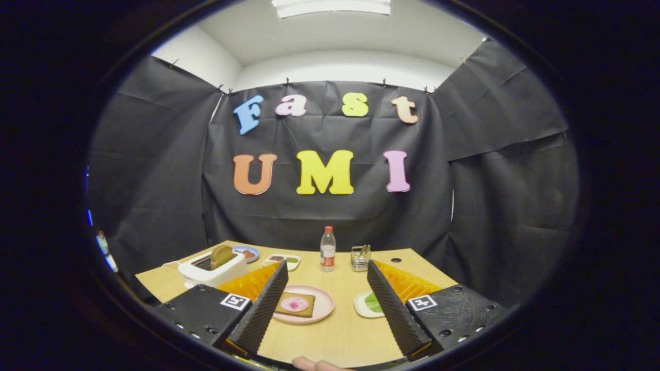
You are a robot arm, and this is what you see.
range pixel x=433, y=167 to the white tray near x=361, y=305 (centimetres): 101.6
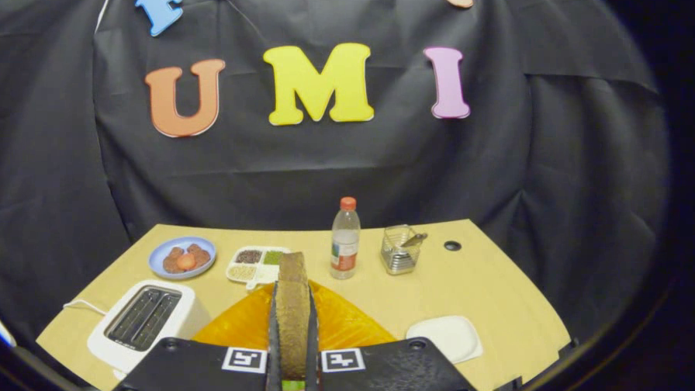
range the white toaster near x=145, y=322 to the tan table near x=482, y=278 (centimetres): 71.4
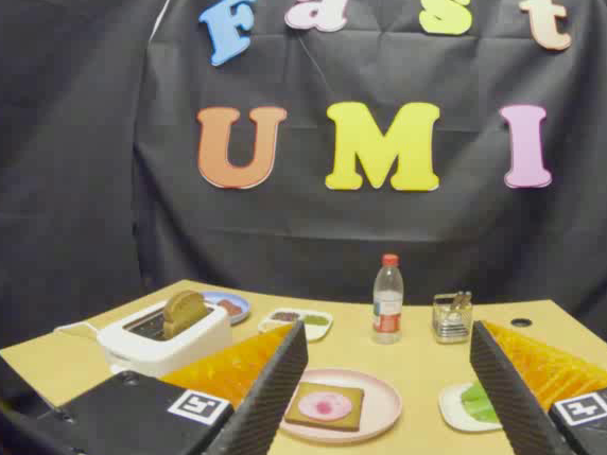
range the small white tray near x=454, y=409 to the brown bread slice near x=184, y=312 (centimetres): 42.3
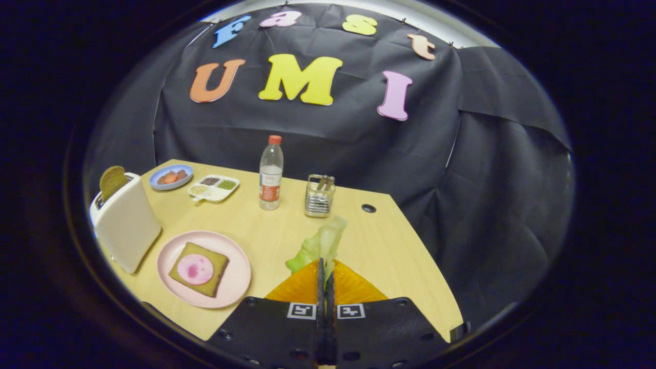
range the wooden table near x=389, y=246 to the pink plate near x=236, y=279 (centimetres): 38.7
